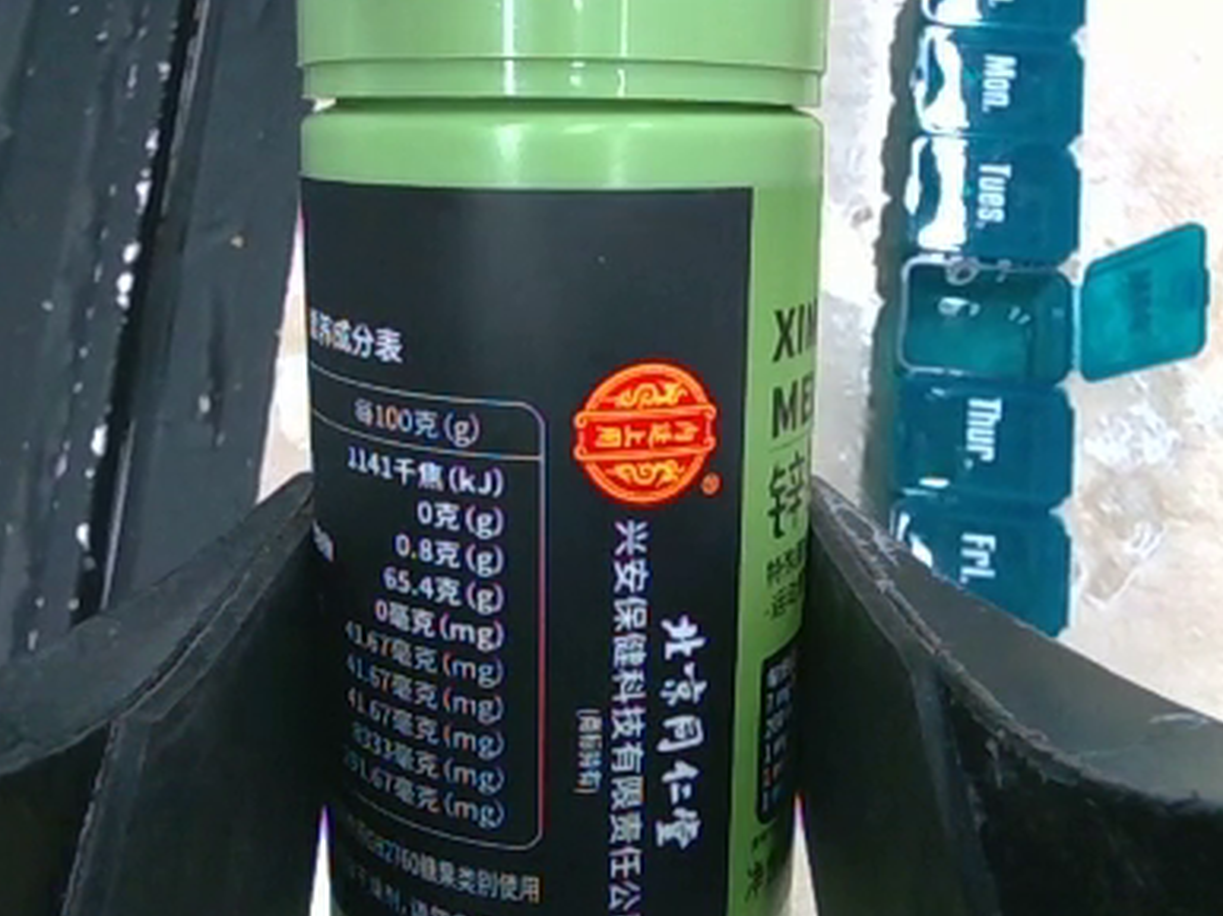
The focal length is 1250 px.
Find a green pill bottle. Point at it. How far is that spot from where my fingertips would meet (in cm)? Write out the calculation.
Where the fingertips would meet: at (564, 502), depth ≈ 14.9 cm
Green pill bottle: at (562, 64), depth ≈ 9.5 cm
Forward = object depth − fingertip depth = 9.5 − 14.9 = -5.4 cm
Right of the fingertips ≈ 0.0 cm
Down from the fingertips ≈ -4.0 cm
Straight-line distance = √(forward² + right² + down²) = √((-5.4)² + 0.0² + (-4.0)²) = 6.7 cm
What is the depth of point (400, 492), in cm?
10.4
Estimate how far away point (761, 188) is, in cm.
10.2
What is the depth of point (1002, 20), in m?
0.300
